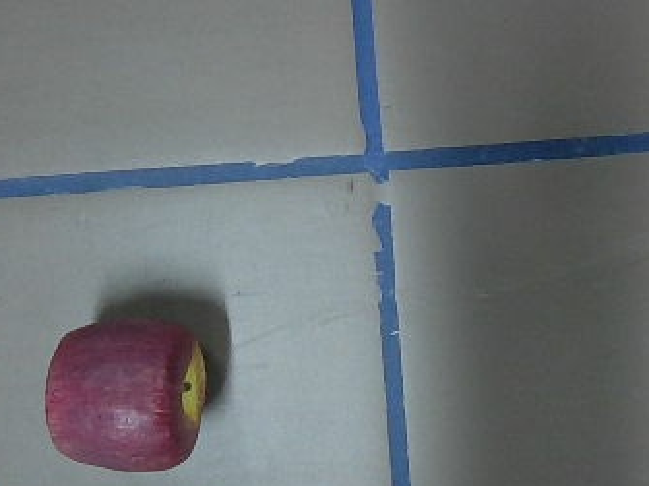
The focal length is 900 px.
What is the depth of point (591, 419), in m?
0.48
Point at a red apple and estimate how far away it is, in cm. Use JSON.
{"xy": [128, 380], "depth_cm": 42.6}
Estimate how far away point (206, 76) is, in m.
0.46
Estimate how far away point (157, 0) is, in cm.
45.0
